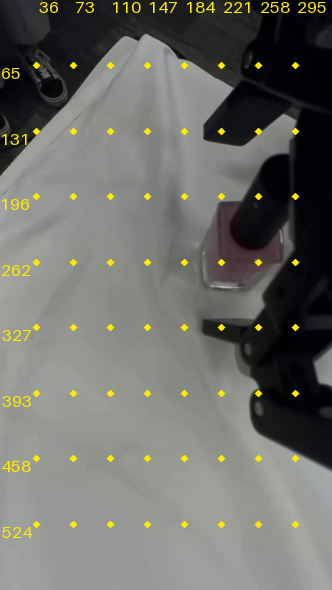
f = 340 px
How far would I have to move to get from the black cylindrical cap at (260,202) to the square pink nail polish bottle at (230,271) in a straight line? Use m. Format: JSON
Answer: {"value_m": 0.04}
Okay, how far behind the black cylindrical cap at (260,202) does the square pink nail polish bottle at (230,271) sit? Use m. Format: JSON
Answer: {"value_m": 0.03}
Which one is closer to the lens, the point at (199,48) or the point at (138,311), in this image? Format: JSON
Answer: {"value": "point at (138,311)"}
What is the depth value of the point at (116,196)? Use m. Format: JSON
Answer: {"value_m": 0.18}
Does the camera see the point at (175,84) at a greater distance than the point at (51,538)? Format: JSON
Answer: {"value": true}
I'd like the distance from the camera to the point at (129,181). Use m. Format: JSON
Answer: {"value_m": 0.18}
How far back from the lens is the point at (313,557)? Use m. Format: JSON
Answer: {"value_m": 0.16}
